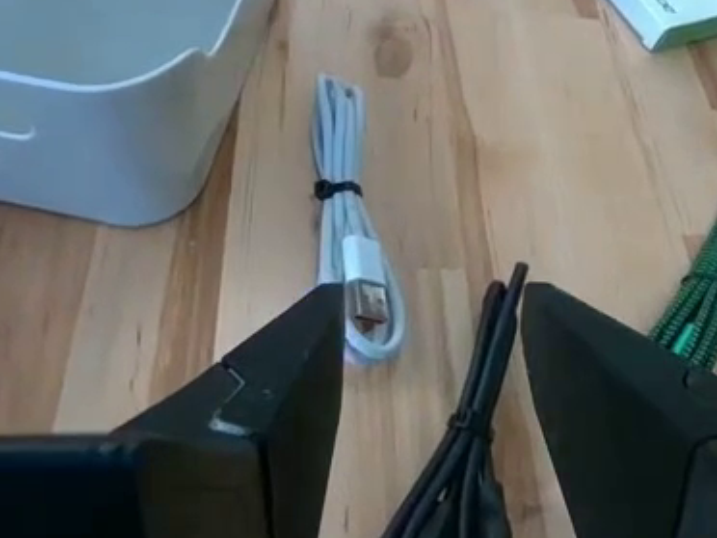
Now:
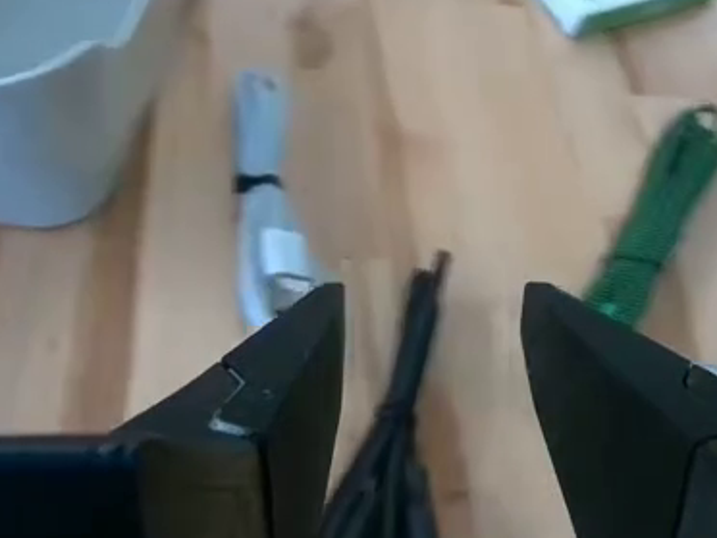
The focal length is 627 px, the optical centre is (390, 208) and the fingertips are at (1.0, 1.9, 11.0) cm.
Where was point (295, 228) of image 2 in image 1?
[373, 235]
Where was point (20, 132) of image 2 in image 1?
[122, 134]
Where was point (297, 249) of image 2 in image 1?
[375, 256]
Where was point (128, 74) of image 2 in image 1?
[219, 80]
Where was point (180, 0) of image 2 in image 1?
[265, 10]
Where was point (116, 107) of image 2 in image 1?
[207, 112]
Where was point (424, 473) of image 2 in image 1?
[499, 486]
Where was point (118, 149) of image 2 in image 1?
[206, 152]
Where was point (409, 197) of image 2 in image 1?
[486, 208]
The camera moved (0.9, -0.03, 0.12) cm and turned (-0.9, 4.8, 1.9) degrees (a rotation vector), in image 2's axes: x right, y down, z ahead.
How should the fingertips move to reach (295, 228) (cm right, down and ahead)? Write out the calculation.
In image 1: (373, 235)
Lens distortion: small
Corrected for the turn = (373, 235) rotated by (0.9, -4.8, -1.9) degrees = (321, 227)
Parallax in x = 321 - 295 = 26 px
Pixels from centre = 321 - 390 = -69 px
Depth = (focal length · move right - pixels from centre · move ahead) / parallax = (627 · 0.9 - (-69) · 0.12) / 26 = (564.3 - (-8.28)) / 26 = 572.58 / 26 = 22.0 cm
Right of the camera = (x - centre x) · depth / focal length = (295 - 390) · 22.0 / 627 = -3.3 cm
Down from the camera = (y - centre y) · depth / focal length = (228 - 208) · 22.0 / 627 = 0.7 cm
Offset = (right, down, depth) - fingertips = (-3.3, 0.7, 22.0) - (1.0, 1.9, 11.0) = (-4.3, -1.2, 11.0) cm
Between the fingers? no
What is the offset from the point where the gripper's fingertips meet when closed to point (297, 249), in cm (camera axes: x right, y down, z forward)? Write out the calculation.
In image 1: (375, 256)
Lens distortion: small
Corrected for the turn = (375, 256) rotated by (0.9, -4.8, -1.9) degrees = (324, 248)
Parallax in x = 324 - 297 = 27 px
Pixels from centre = 324 - 390 = -66 px
Depth = (focal length · move right - pixels from centre · move ahead) / parallax = (627 · 0.9 - (-66) · 0.12) / 27 = (564.3 - (-7.92)) / 27 = 572.22 / 27 = 21.2 cm
Right of the camera = (x - centre x) · depth / focal length = (297 - 390) · 21.2 / 627 = -3.1 cm
Down from the camera = (y - centre y) · depth / focal length = (249 - 208) · 21.2 / 627 = 1.4 cm
Offset = (right, down, depth) - fingertips = (-3.1, 1.4, 21.2) - (1.0, 1.9, 11.0) = (-4.1, -0.5, 10.2) cm
Between the fingers? no
